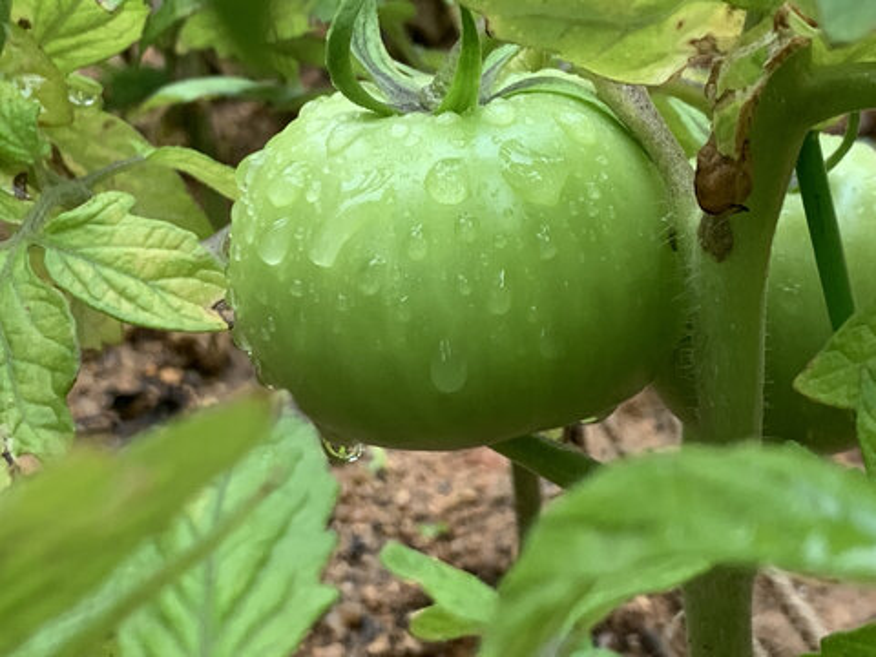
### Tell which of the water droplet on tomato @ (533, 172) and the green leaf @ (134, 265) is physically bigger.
green leaf

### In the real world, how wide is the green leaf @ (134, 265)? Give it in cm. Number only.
1.9

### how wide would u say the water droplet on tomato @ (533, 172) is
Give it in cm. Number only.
0.7

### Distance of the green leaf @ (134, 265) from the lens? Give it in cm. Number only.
34.6

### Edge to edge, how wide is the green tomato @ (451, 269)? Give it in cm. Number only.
7.2

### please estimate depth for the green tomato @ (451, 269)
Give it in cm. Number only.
29.5

